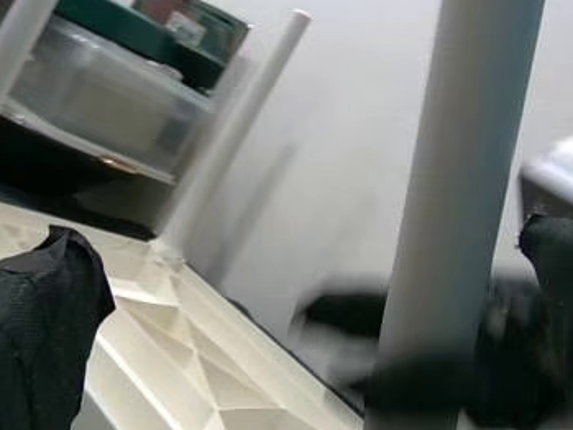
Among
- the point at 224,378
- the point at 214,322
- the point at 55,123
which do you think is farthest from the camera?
the point at 55,123

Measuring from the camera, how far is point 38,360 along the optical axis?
0.078 metres

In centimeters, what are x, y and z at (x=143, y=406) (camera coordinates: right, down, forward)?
(-9.7, 13.0, 45.6)

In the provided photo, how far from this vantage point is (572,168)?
0.233 meters

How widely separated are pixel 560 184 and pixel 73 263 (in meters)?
0.188

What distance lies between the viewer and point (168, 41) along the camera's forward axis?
0.961 m

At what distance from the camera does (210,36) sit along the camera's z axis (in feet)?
3.422

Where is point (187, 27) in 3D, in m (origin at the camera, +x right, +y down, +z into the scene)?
(-0.160, -0.309, 1.073)

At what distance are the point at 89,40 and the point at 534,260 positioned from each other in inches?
32.72

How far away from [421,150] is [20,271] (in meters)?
0.092

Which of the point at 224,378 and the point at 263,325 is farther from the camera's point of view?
the point at 263,325

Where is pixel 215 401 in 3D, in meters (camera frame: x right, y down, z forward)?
(-0.060, 0.161, 0.579)

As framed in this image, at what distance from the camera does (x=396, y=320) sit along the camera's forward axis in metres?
0.160

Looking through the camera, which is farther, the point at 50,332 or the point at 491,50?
the point at 491,50

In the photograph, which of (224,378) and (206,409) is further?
(224,378)

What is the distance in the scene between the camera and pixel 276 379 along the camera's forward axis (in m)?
0.676

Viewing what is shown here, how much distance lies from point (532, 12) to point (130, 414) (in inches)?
15.22

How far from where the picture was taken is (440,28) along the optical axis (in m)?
0.137

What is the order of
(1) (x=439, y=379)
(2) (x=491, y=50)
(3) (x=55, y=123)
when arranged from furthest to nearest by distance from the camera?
(3) (x=55, y=123)
(1) (x=439, y=379)
(2) (x=491, y=50)

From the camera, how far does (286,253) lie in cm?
93.7

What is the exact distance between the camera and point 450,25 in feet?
0.441

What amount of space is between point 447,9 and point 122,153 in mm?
864

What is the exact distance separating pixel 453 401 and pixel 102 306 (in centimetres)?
8.9
